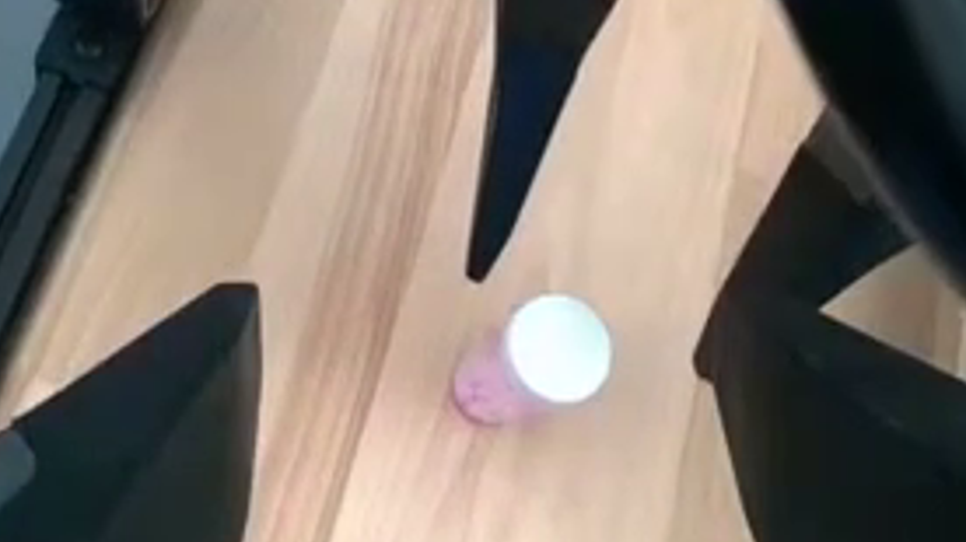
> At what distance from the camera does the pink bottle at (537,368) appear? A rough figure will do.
It's 0.28 meters away.
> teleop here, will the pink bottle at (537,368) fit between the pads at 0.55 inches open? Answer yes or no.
no
